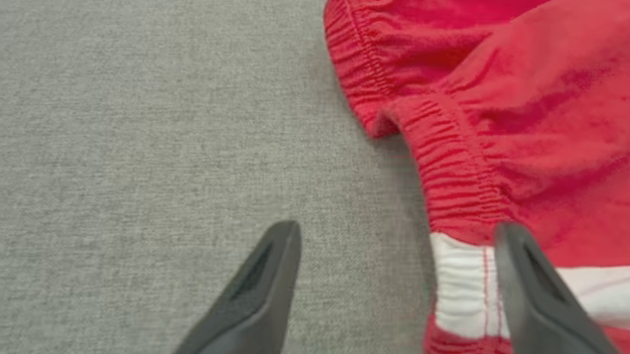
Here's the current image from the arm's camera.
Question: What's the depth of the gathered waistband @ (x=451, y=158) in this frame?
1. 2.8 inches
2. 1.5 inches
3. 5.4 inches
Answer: 3. 5.4 inches

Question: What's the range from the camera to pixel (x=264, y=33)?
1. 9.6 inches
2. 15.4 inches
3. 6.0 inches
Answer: 1. 9.6 inches

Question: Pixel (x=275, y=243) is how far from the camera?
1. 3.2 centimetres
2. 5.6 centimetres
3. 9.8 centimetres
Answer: 3. 9.8 centimetres

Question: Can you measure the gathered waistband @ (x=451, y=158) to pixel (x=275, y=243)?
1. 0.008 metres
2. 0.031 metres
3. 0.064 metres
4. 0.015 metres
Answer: 3. 0.064 metres

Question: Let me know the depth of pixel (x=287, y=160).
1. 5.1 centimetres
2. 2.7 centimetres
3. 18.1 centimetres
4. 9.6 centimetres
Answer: 3. 18.1 centimetres

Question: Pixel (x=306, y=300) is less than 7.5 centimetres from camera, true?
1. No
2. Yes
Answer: 1. No

